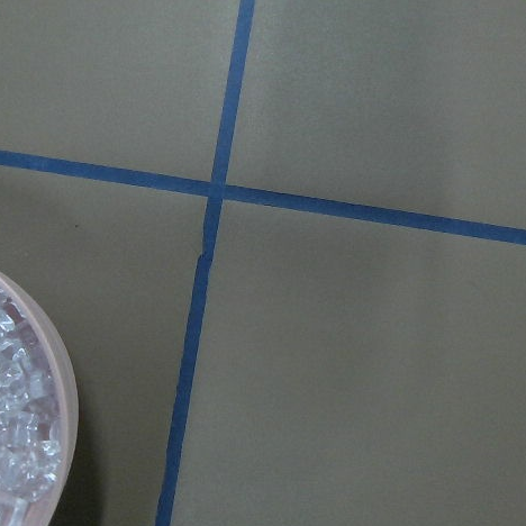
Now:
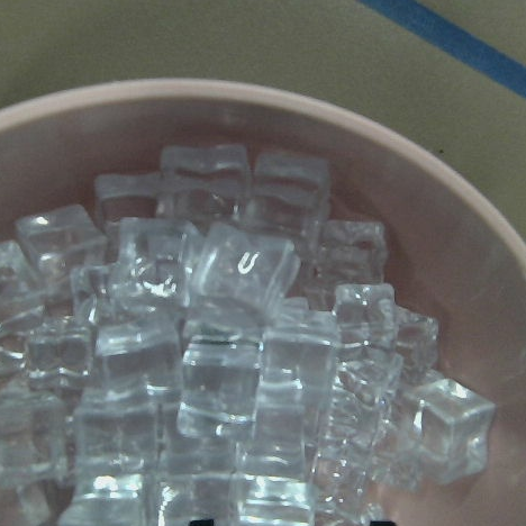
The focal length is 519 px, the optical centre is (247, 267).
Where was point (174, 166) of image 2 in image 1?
out of view
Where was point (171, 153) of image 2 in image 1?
out of view
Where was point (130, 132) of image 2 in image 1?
out of view
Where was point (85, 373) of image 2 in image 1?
out of view
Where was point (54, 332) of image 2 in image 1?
out of view
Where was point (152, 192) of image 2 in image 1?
out of view
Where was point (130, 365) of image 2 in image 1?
out of view
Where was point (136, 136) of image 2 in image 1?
out of view
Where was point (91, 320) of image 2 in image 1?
out of view
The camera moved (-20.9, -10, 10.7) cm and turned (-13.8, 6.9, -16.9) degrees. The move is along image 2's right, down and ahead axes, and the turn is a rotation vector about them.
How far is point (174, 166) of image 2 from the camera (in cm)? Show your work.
Match in image 1: out of view, so can't triangulate
Depth ≈ 14.6 cm
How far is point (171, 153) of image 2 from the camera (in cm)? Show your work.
Match in image 1: out of view, so can't triangulate
Depth ≈ 14.5 cm
